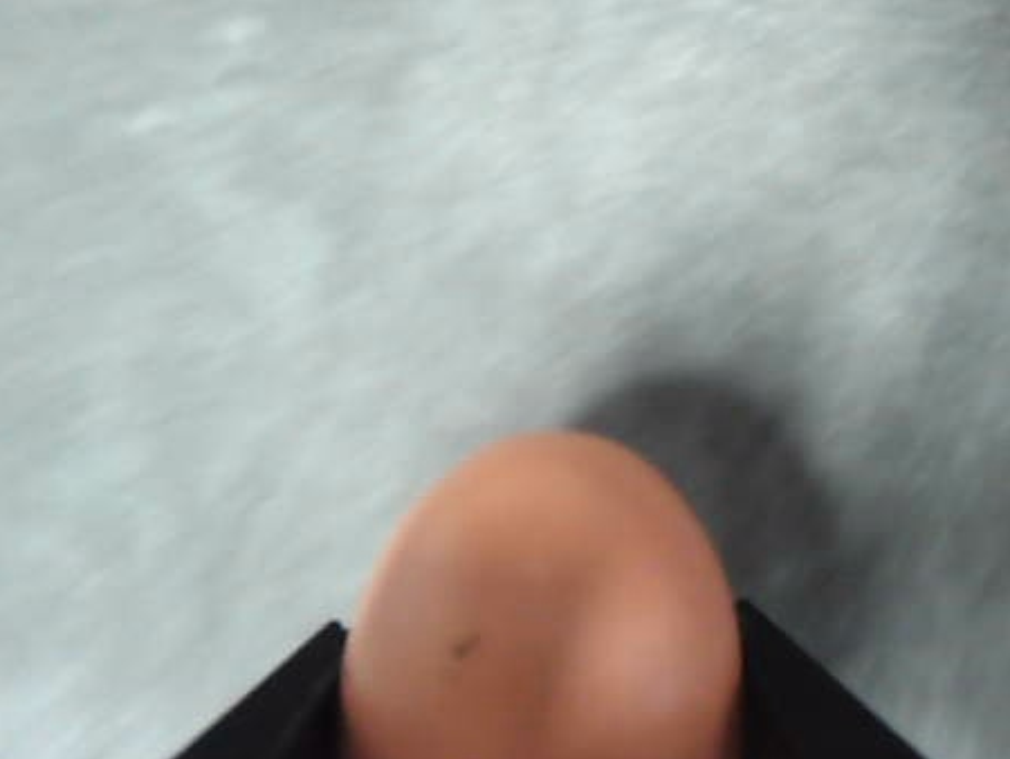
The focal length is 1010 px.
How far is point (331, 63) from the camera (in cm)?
15.2
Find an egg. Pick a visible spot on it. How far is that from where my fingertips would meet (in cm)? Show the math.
Where the fingertips would meet: pixel (542, 646), depth ≈ 12.3 cm
Egg: pixel (544, 654), depth ≈ 8.9 cm
Ahead = object depth − fingertip depth = 8.9 − 12.3 = -3.4 cm
Right of the fingertips ≈ 0.0 cm
Down from the fingertips ≈ -0.8 cm
Straight-line distance = √(ahead² + right² + down²) = √((-3.4)² + 0.0² + (-0.8)²) = 3.5 cm
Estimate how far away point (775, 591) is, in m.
0.130
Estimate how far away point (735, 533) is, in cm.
13.2
